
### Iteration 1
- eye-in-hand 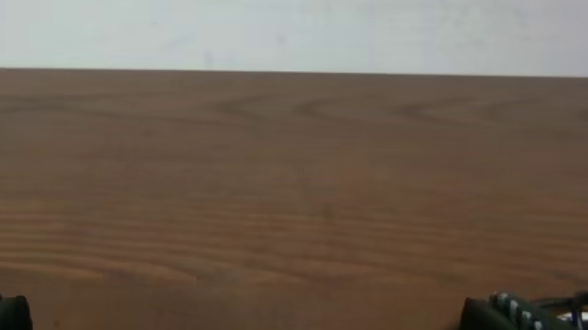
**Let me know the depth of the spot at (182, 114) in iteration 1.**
The depth of the spot at (182, 114) in iteration 1 is 501 mm.


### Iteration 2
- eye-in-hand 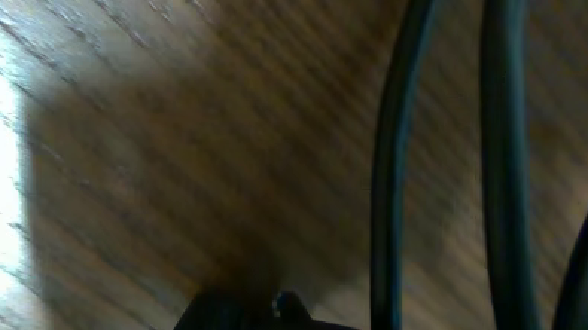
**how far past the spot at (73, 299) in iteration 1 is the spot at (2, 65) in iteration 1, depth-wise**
From the camera, the spot at (2, 65) in iteration 1 is more distant than the spot at (73, 299) in iteration 1 by 279 mm.

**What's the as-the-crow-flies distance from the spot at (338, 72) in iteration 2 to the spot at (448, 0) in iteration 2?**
The spot at (338, 72) in iteration 2 and the spot at (448, 0) in iteration 2 sit about 23 mm from each other.


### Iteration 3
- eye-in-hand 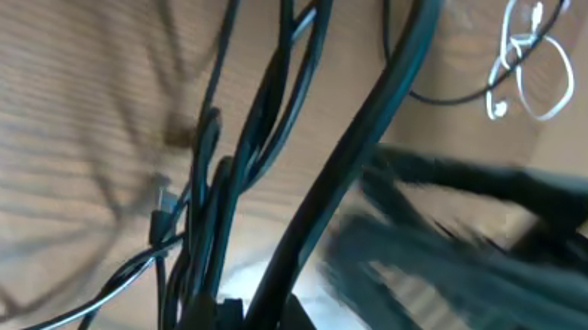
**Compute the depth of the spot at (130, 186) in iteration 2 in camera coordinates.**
By my estimate, the spot at (130, 186) in iteration 2 is 83 mm from the camera.


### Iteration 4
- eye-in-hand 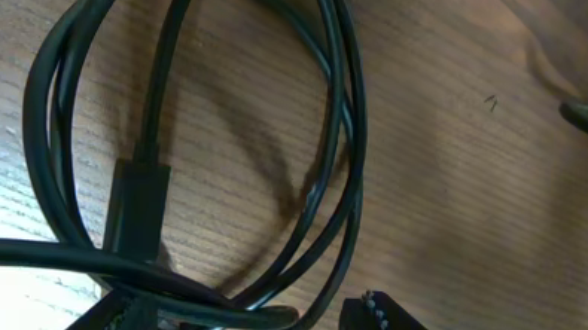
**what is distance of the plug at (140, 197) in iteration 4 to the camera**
The plug at (140, 197) in iteration 4 sits 145 mm from the camera.

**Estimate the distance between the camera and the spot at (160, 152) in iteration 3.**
The spot at (160, 152) in iteration 3 is at a depth of 251 mm.

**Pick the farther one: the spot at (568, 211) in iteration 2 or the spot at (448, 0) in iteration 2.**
Checking the spot at (568, 211) in iteration 2 against the spot at (448, 0) in iteration 2, the farther from the camera turns out to be the spot at (568, 211) in iteration 2.

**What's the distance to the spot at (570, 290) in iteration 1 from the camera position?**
By my estimate, the spot at (570, 290) in iteration 1 is 336 mm from the camera.

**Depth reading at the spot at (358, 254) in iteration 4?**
The depth at the spot at (358, 254) in iteration 4 is 193 mm.

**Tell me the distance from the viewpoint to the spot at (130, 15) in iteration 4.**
The distance between the lens and the spot at (130, 15) in iteration 4 is 143 mm.

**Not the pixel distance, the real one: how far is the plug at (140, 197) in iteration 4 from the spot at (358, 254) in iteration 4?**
Measured in 3D, the distance from the plug at (140, 197) in iteration 4 to the spot at (358, 254) in iteration 4 is 90 mm.

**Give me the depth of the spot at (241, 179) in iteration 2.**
Measured from the camera, the spot at (241, 179) in iteration 2 is 88 mm away.

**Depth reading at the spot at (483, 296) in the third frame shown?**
The distance between the lens and the spot at (483, 296) in the third frame shown is 111 mm.

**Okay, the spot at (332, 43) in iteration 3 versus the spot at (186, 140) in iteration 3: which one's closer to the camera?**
Looking at the spot at (332, 43) in iteration 3 and the spot at (186, 140) in iteration 3, the camera sits closer to the spot at (186, 140) in iteration 3.

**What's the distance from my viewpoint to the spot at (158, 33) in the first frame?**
The camera is separated from the spot at (158, 33) in the first frame by 564 mm.

